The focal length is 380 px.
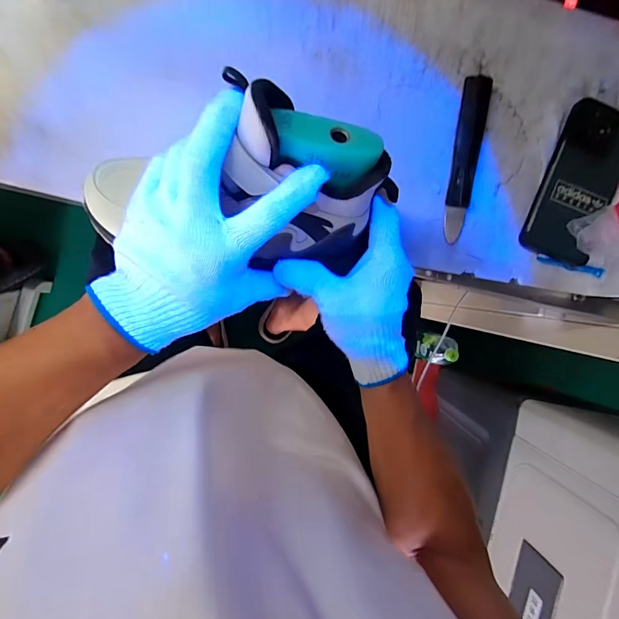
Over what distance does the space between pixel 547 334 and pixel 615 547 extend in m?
0.296

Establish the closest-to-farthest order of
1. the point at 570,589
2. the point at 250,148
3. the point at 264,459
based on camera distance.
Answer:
the point at 250,148
the point at 264,459
the point at 570,589

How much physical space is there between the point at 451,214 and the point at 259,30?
26.8 cm

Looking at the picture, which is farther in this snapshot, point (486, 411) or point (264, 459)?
point (486, 411)

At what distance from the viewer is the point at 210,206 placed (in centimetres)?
25.1

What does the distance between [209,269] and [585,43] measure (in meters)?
0.470

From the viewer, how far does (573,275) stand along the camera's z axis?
0.437 meters

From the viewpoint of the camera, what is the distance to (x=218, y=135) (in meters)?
0.240

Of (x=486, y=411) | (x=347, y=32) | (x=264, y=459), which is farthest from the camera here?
(x=486, y=411)

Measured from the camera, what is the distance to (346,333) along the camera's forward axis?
12.96 inches

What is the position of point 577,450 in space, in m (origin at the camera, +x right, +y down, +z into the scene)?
(0.410, 0.216, 0.574)

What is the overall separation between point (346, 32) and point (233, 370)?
1.167ft

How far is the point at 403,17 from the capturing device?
0.389 m

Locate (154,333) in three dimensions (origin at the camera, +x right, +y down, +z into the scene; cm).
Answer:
(-11.8, 1.9, 28.8)

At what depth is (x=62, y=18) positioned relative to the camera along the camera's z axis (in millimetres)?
352

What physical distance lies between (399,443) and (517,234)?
0.868 feet

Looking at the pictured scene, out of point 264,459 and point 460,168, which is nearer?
point 264,459

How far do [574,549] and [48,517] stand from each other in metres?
0.696

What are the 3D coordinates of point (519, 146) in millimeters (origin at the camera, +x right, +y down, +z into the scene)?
(230, -179, 416)

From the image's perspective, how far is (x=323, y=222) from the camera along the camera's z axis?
30.1 centimetres

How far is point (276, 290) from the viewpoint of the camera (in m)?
0.343

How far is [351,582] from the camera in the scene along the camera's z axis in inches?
8.79

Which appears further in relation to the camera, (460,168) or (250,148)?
(460,168)
